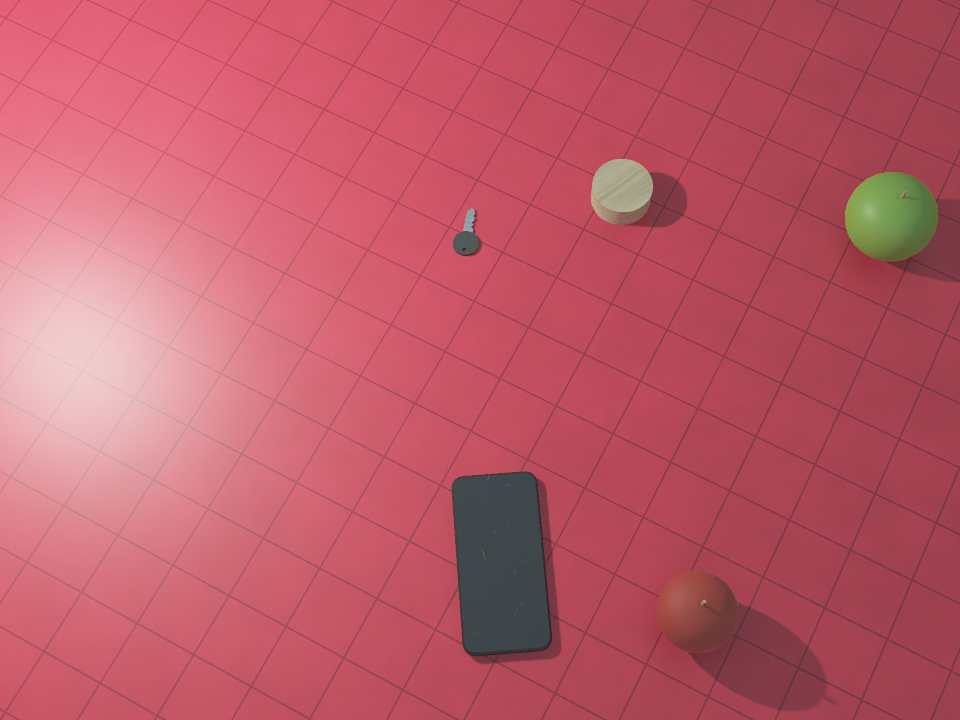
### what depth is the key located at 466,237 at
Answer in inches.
48.7

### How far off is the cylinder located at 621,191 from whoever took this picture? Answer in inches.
48.4

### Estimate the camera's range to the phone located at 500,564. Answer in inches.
44.2

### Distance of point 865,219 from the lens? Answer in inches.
46.4

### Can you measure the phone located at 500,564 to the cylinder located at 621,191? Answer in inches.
13.6

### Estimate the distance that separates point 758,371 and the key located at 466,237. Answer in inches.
11.0

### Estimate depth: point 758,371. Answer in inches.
46.9

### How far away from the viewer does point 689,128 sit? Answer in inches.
50.3

